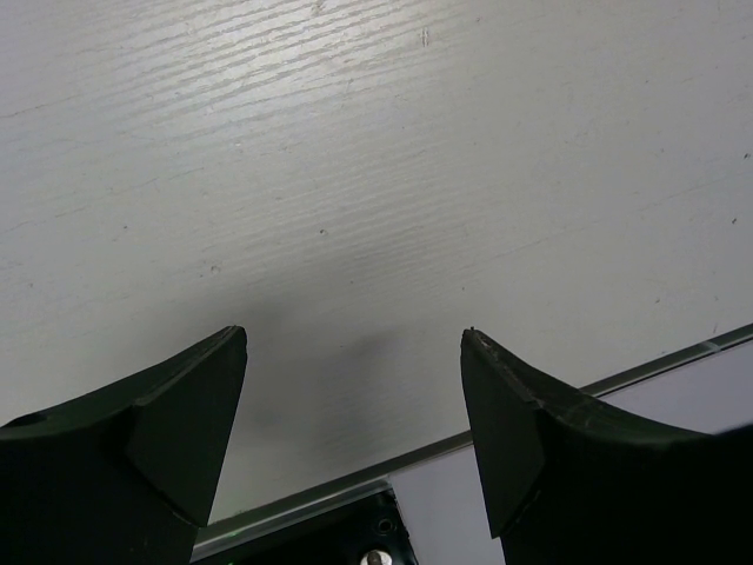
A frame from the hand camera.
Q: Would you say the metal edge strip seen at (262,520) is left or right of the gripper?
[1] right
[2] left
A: 2
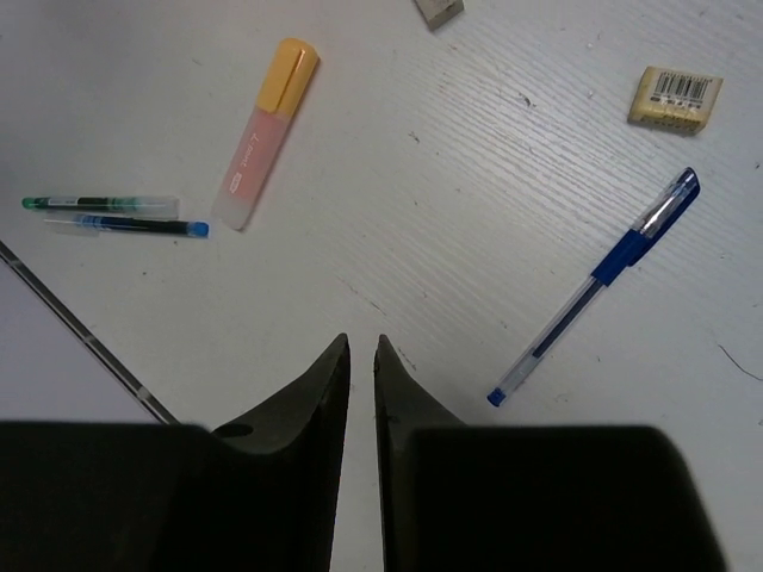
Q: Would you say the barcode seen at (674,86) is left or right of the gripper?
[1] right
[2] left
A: 1
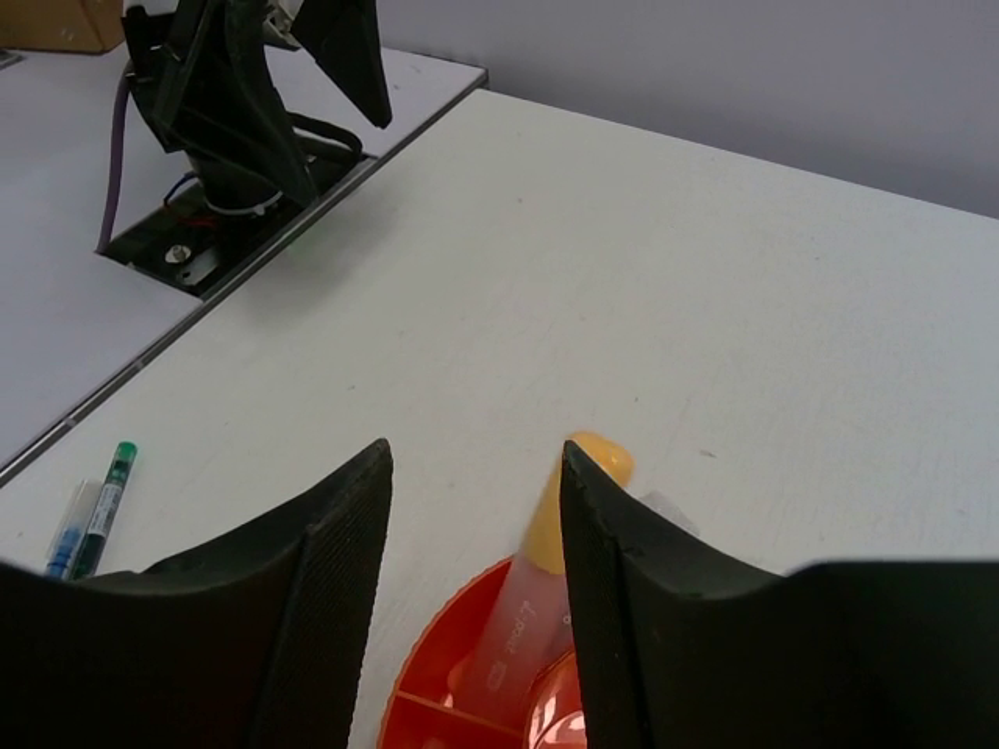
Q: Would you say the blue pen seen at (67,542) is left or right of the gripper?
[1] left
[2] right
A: 1
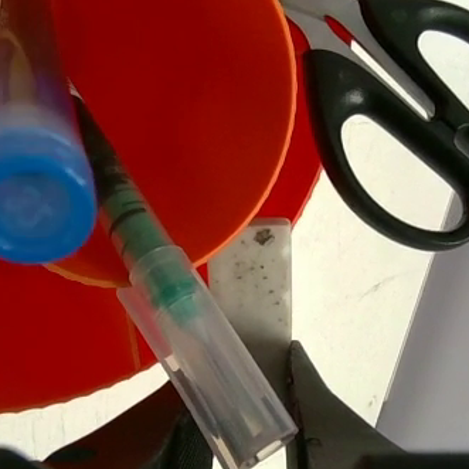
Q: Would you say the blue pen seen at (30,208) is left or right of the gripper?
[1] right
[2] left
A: 2
